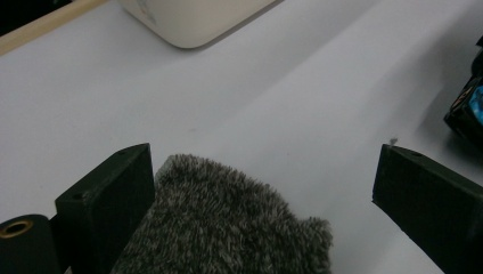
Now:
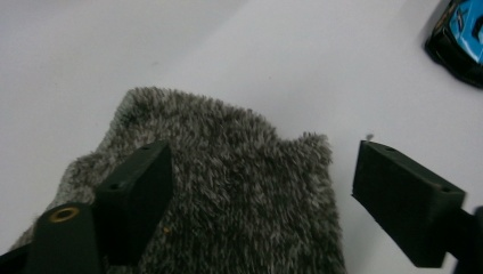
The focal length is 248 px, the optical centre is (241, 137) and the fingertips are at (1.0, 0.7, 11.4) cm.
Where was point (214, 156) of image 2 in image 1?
[234, 224]
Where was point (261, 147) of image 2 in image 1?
[273, 223]
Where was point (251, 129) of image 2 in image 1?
[266, 203]
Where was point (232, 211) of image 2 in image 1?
out of view
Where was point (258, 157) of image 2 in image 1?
[270, 231]
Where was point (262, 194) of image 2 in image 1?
[270, 265]
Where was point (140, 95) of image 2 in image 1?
[178, 161]
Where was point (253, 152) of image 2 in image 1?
[266, 226]
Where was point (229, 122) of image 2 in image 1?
[249, 194]
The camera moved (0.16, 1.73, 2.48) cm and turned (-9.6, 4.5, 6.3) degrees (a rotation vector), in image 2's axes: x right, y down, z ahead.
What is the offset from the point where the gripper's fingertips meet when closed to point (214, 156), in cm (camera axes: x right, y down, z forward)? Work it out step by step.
In image 1: (234, 224)
Lens distortion: small
With the camera's turn undone = (234, 224) rotated by (9.6, -4.5, -6.3) degrees = (222, 181)
Parallax in y = 181 − 156 = 25 px
Pixels from centre = 181 − 137 = 44 px
Depth = (focal length × move down − pixels from centre × move ahead) / parallax = (248 × 1.73 − 44 × 2.48) / 25 = (429.04 − 109.12) / 25 = 319.92 / 25 = 12.8 cm
Right of the camera = (x − centre x) × depth / focal length = (214 − 241) × 12.8 / 248 = -1.4 cm
Down from the camera = (y − centre y) × depth / focal length = (156 − 137) × 12.8 / 248 = 1.0 cm
Offset = (right, down, depth) − fingertips = (-1.4, 1.0, 12.8) − (1.0, 0.7, 11.4) = (-2.4, 0.3, 1.4) cm
If I closed now, would that point be between the fingertips? maybe
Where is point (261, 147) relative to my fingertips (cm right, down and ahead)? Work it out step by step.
In image 1: (273, 223)
Lens distortion: small
With the camera's turn undone = (273, 223) rotated by (9.6, -4.5, -6.3) degrees = (259, 175)
Parallax in y = 175 − 147 = 28 px
Pixels from centre = 175 − 137 = 38 px
Depth = (focal length × move down − pixels from centre × move ahead) / parallax = (248 × 1.73 − 38 × 2.48) / 28 = (429.04 − 94.24) / 28 = 334.8 / 28 = 12.0 cm
Right of the camera = (x − centre x) × depth / focal length = (261 − 241) × 12.0 / 248 = 1.0 cm
Down from the camera = (y − centre y) × depth / focal length = (147 − 137) × 12.0 / 248 = 0.5 cm
Offset = (right, down, depth) − fingertips = (1.0, 0.5, 12.0) − (1.0, 0.7, 11.4) = (0.0, -0.2, 0.6) cm
If I closed now, would that point be between the fingertips? maybe
